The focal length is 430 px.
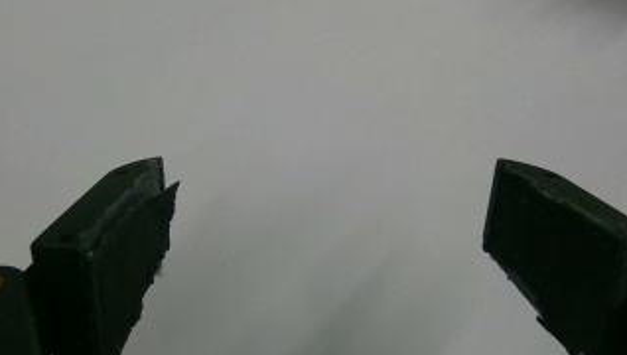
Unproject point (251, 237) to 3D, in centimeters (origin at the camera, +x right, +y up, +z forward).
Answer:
(-2.9, -2.8, 19.9)

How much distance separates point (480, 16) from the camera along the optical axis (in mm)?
334

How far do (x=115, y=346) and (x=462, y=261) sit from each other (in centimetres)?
16.7

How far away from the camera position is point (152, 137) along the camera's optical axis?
23.0cm

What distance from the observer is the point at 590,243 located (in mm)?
73

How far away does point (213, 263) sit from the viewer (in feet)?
0.622

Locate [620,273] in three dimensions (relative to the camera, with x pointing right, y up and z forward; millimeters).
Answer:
(47, -14, 68)

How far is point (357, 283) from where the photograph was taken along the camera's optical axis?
192 millimetres

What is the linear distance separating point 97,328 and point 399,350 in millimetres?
137

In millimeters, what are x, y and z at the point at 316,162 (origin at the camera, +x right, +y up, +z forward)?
(1, 8, 230)

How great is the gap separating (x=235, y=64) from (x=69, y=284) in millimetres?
229

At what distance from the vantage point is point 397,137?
0.812 ft

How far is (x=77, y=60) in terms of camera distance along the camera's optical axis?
0.263m

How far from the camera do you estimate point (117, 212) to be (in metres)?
0.073

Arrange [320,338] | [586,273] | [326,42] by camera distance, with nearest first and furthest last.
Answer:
[586,273]
[320,338]
[326,42]

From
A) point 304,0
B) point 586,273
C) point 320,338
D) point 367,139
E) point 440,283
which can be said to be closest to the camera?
point 586,273

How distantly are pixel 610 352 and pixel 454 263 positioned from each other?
13.2cm

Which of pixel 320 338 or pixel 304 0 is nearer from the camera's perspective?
pixel 320 338

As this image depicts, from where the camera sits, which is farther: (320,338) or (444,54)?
(444,54)

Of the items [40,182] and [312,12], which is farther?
[312,12]

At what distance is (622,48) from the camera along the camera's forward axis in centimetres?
32.4

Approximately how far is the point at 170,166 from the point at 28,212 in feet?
0.225

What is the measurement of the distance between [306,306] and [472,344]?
0.225 ft
